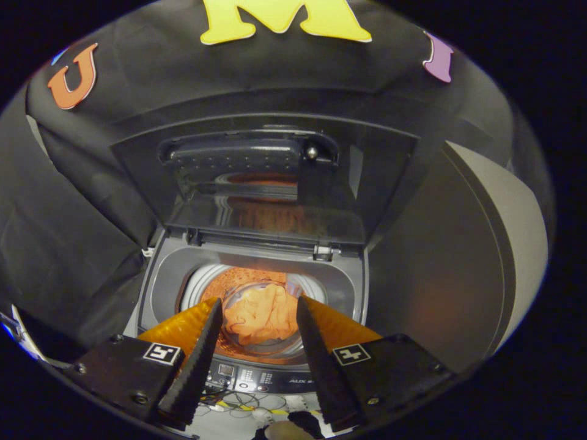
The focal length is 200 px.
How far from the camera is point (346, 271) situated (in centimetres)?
27.8

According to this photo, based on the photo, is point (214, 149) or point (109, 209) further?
point (109, 209)

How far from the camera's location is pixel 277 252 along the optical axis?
295 millimetres

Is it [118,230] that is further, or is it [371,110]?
[118,230]

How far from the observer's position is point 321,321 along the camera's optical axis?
0.107 meters

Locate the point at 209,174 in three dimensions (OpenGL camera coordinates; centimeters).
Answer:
(-9.1, 5.8, -19.7)

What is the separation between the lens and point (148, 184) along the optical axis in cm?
20.9

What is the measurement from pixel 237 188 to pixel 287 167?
6.7 centimetres

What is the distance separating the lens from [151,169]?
7.42 inches

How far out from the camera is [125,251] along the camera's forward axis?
30.79 inches

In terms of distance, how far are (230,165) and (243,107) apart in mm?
335

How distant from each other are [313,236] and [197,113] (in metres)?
0.450

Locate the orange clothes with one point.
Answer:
(258, 314)

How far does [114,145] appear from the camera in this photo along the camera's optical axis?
14.7cm

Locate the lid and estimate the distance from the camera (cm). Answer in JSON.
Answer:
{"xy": [265, 184], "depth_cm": 20.7}

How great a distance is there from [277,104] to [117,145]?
377mm

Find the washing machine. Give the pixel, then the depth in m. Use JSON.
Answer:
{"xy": [161, 287], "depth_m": 0.271}

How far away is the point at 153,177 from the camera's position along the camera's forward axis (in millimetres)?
200

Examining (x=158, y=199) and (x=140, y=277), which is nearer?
(x=158, y=199)

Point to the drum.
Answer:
[200, 282]

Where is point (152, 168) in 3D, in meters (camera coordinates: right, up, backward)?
(-0.169, 0.074, -0.188)
